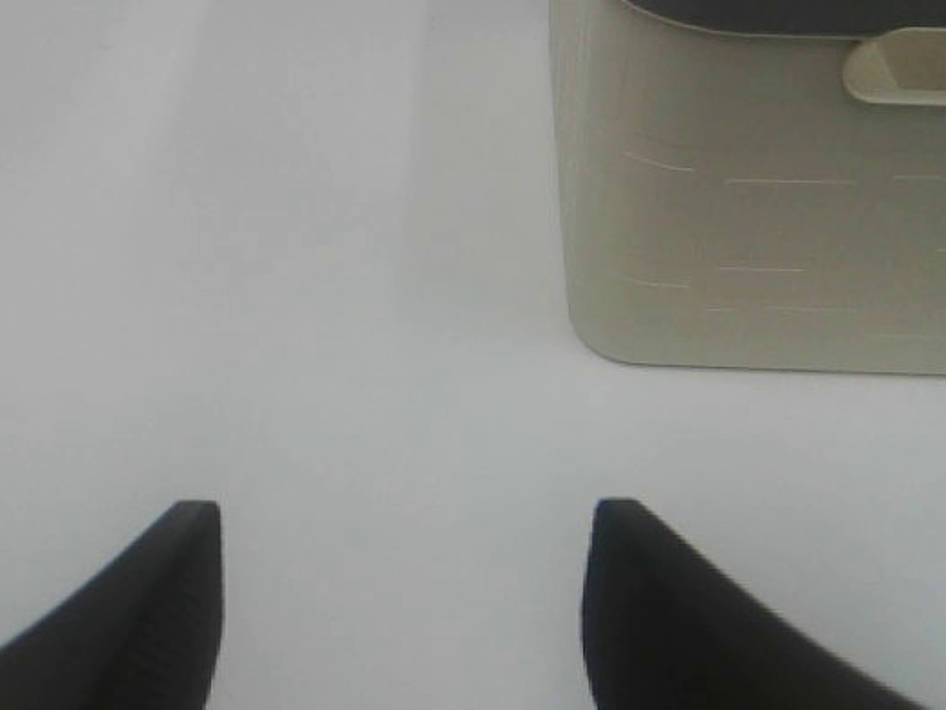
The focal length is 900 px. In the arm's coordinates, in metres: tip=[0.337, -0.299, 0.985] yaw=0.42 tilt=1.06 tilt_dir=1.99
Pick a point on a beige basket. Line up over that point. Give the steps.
Beige basket: at (762, 199)
Where the gripper would land: below the image
Offset right in the image: about 0.137 m
Offset up in the image: about 0.199 m
Image right, in the arm's axes = (cos(yaw), sin(yaw)) = (cos(0.42), sin(0.42)) = (0.913, 0.408)
Image up, in the arm's axes = (-sin(yaw), cos(yaw)) = (-0.408, 0.913)
Move = offset right * image right + offset up * image up = 0.137 * (0.913, 0.408) + 0.199 * (-0.408, 0.913) = (0.044, 0.238) m
Goal = tip + move = (0.337, -0.299) + (0.044, 0.238) = (0.381, -0.061) m
Distance to move = sqrt(0.044^2 + 0.238^2) = 0.242 m
Lined up to begin with (within 0.02 m)? 0.242 >= 0.02, so no
